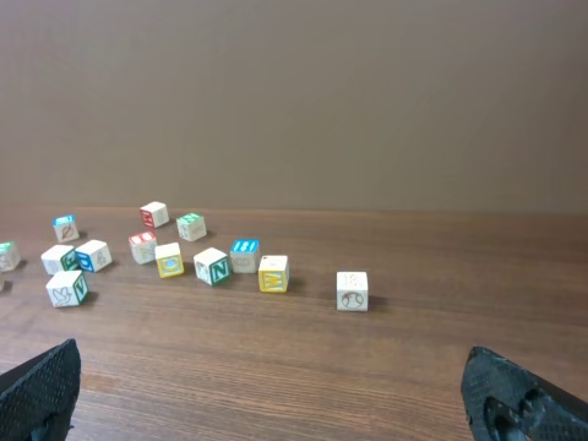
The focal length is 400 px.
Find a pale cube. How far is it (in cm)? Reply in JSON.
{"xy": [350, 279], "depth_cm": 40.2}
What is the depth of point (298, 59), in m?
0.559
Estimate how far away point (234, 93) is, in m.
0.600
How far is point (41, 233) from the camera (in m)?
0.655
